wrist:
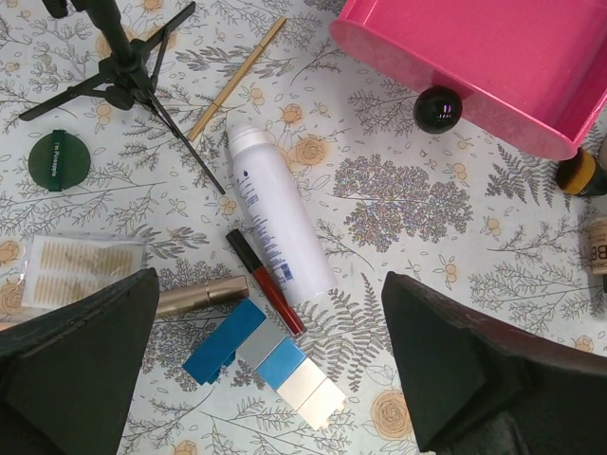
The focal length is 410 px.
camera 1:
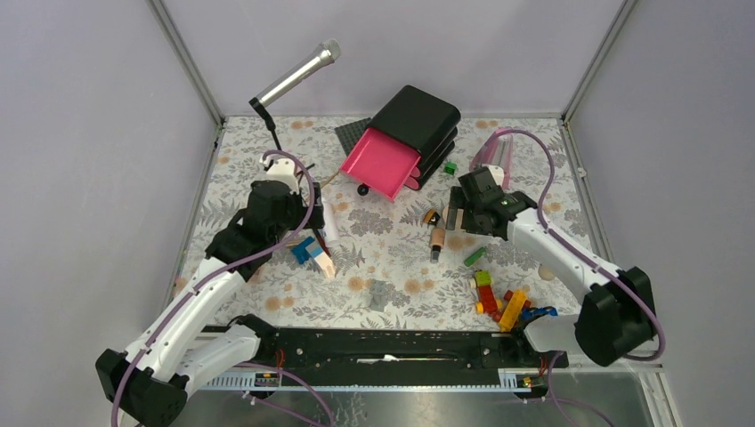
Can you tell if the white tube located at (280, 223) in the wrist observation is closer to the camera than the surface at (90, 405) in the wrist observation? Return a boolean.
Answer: False
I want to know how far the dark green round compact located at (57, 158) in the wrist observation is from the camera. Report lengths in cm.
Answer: 33.0 centimeters.
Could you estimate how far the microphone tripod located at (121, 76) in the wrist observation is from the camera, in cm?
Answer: 29.3 centimeters.
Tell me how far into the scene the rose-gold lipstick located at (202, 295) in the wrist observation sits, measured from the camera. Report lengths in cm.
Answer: 32.0 centimeters.
